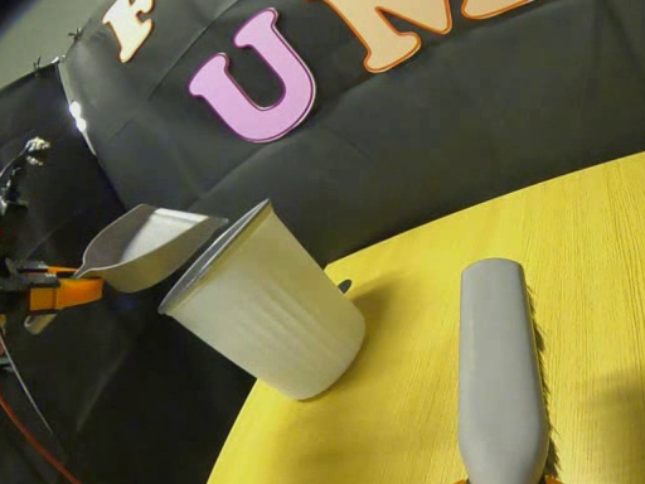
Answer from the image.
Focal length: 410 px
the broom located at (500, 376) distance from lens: 12 centimetres
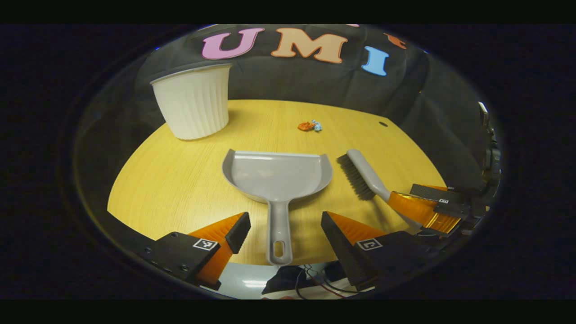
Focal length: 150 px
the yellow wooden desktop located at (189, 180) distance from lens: 24 centimetres
